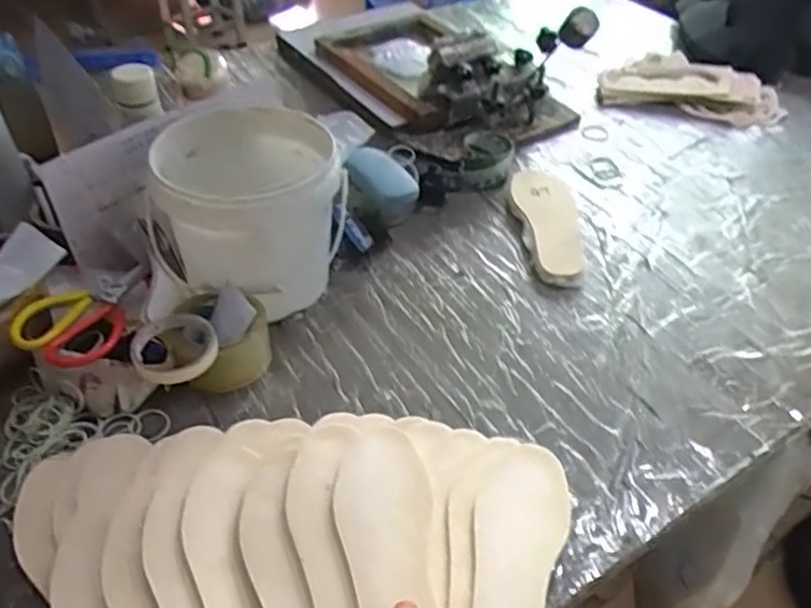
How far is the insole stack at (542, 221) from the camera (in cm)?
102.6
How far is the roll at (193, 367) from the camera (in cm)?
72.0
